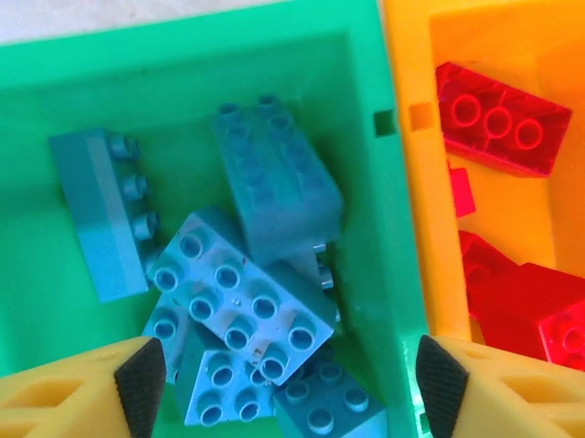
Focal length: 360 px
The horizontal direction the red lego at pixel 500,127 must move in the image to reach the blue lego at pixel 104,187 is left.
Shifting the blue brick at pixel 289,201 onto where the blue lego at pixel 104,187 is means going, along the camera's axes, 7 centimeters left, 1 centimeter up and 1 centimeter forward.
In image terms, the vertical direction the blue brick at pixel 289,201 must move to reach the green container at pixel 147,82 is up.
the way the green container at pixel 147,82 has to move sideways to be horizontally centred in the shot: right.
